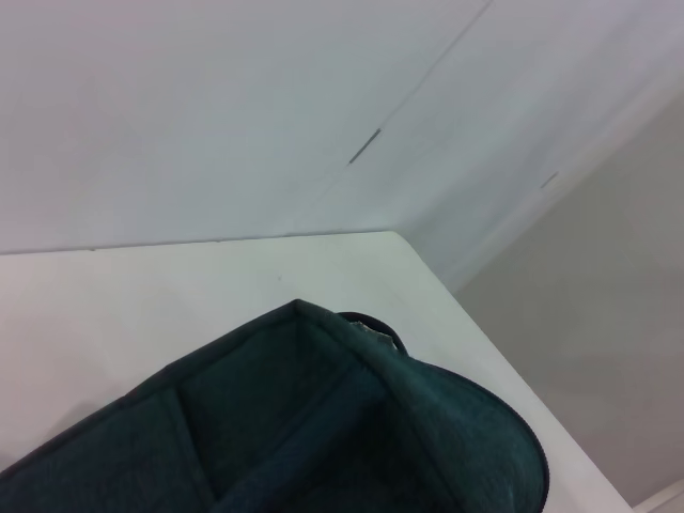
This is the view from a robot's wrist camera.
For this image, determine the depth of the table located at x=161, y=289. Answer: Estimated at 48.2 centimeters.
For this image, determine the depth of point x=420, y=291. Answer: Estimated at 81.3 centimeters.
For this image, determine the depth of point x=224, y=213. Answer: Estimated at 53.8 centimeters.
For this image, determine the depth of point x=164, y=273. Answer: Estimated at 49.7 centimeters.
